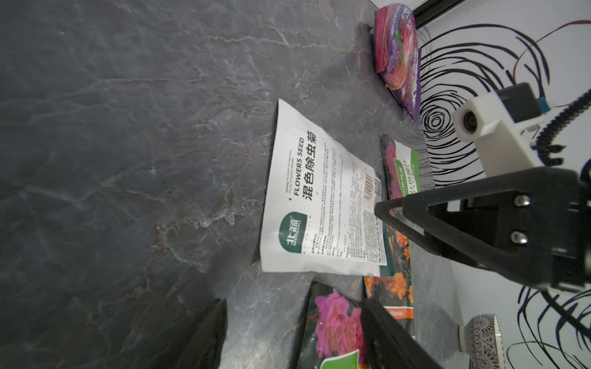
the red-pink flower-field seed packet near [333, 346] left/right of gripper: right
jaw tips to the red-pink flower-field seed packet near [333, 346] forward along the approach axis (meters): 0.020
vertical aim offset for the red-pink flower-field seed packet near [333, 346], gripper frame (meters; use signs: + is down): 0.073
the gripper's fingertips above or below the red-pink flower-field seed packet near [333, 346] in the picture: above
